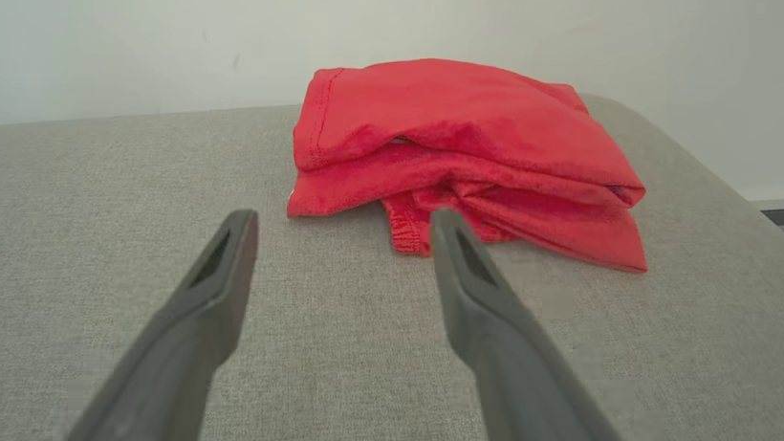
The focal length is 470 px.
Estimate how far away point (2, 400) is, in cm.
21.2
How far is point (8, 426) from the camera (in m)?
0.20
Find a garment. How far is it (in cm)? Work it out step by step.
Pixel: (465, 145)
Edges: (293, 146), (635, 173)
Size in the image = sqrt((635 - 293)**2 + (173 - 146)**2) = 343 px
True size ~ 19.6 cm
Distance from the camera = focal length * true size / size in the image = 470 * 19.6 / 343 = 26.9 cm
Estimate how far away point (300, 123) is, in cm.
31.0
